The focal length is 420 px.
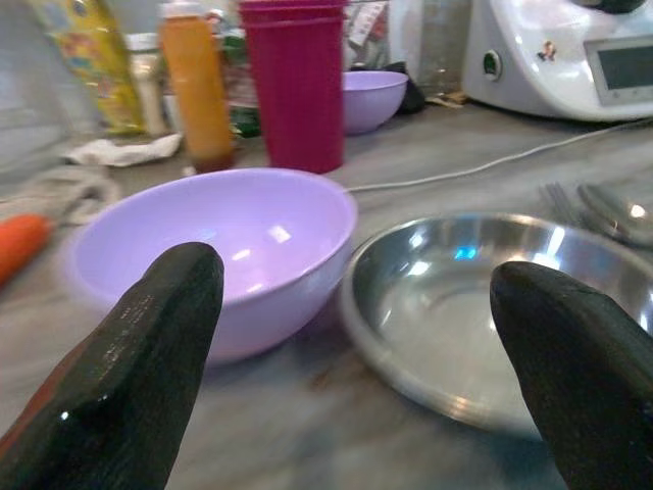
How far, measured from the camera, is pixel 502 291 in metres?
0.097

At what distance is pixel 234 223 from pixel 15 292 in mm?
151

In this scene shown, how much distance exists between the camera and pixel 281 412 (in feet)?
0.601

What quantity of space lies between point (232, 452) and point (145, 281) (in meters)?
0.119

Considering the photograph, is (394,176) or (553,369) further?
(394,176)

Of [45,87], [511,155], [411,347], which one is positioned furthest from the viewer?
[45,87]

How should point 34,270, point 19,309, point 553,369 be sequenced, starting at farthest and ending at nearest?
1. point 34,270
2. point 19,309
3. point 553,369

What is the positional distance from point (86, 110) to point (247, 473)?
57.5cm

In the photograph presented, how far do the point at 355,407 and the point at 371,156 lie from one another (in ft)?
1.085

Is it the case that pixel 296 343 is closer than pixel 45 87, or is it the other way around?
pixel 296 343

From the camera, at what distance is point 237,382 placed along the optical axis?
197mm

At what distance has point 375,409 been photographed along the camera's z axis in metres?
0.182

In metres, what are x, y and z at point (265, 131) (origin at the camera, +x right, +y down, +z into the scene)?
(-0.068, -0.117, 0.433)

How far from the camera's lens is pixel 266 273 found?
9.60 inches

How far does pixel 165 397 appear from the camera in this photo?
6.8cm

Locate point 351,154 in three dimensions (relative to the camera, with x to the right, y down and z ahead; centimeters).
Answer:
(2.3, -10.1, 47.2)

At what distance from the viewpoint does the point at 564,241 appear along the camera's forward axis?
23.5 centimetres

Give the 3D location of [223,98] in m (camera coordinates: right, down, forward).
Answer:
(-0.113, -0.153, 0.437)

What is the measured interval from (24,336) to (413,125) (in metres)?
0.482

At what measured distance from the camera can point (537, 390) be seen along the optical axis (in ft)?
0.270

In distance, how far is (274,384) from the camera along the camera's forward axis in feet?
0.644

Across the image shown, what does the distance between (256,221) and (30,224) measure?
7.23 inches

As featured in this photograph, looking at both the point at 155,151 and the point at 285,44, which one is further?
the point at 155,151
